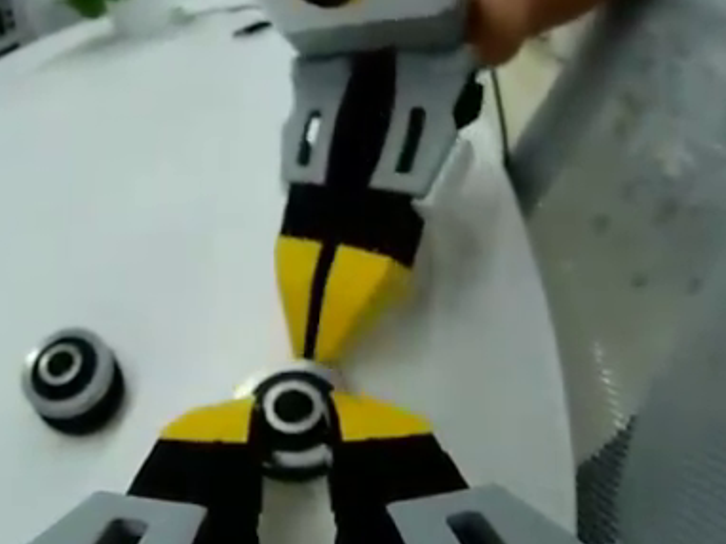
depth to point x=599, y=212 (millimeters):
1299
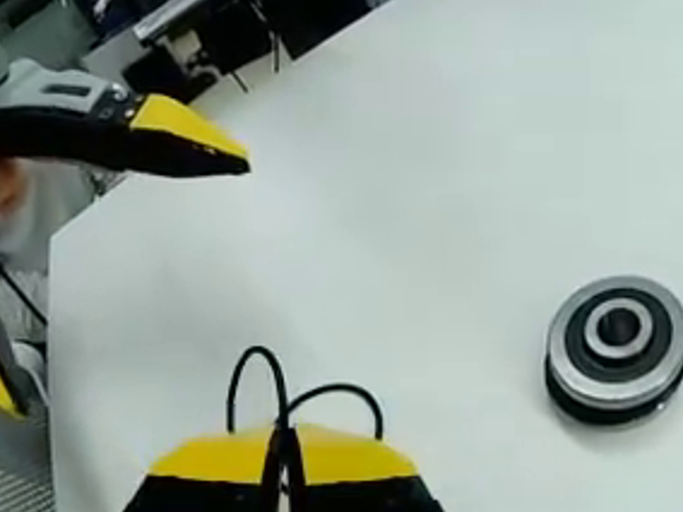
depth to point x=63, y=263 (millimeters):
373
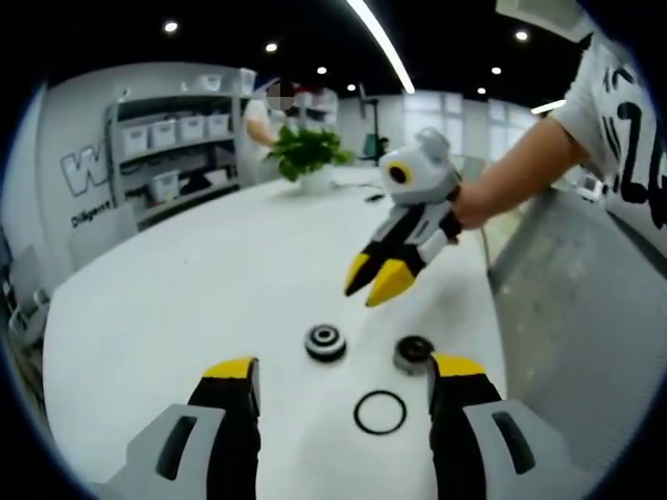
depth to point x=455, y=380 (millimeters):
73
